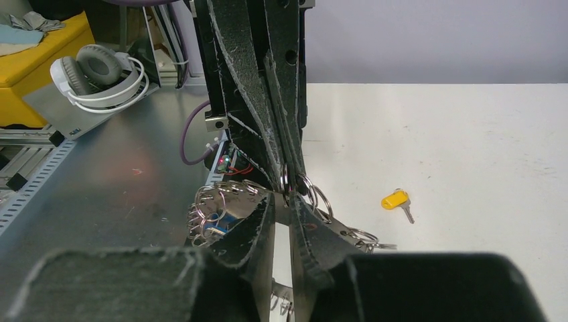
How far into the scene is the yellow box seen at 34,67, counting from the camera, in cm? 183.7 cm.
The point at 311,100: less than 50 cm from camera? Nope.
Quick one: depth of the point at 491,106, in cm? 62.2 cm.
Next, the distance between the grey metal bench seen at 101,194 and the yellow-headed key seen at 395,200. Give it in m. 0.527 m.
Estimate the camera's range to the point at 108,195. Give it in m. 0.533 m.
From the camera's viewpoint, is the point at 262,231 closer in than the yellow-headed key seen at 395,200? Yep.
